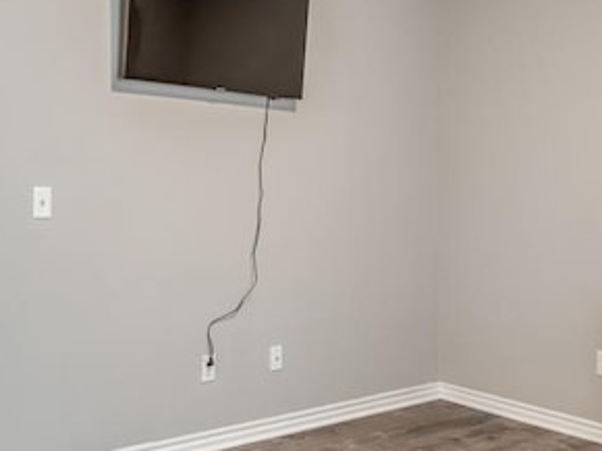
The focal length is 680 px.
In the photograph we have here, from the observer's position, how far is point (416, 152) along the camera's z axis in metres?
3.88

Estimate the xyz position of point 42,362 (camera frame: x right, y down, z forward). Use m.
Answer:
(-0.98, 0.52, 2.47)

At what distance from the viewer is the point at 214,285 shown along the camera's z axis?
300cm

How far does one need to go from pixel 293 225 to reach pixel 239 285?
421 millimetres

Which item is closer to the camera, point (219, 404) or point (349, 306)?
point (219, 404)

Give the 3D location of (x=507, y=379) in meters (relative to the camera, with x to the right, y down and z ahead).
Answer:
(1.04, 0.79, 3.71)

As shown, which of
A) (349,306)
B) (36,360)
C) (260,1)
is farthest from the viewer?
(349,306)

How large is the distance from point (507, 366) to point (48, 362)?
2351 millimetres

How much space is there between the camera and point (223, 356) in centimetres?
305

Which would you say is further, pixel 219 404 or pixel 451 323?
pixel 451 323

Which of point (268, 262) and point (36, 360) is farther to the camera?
point (268, 262)

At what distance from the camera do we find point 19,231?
7.84ft

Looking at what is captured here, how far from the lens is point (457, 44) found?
153 inches

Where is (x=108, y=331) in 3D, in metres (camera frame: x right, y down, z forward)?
(-0.78, 0.43, 2.66)

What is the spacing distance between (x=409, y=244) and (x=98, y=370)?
1913 millimetres

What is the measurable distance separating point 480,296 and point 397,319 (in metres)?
0.45

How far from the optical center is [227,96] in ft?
9.86

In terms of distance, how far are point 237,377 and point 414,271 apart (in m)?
1.27

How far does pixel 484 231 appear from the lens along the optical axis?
380 cm

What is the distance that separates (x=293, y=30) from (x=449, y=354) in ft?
6.58

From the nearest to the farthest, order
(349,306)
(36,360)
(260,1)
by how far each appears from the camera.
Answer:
(36,360)
(260,1)
(349,306)

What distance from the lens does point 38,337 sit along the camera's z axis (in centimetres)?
246

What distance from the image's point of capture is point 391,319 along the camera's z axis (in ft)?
12.4
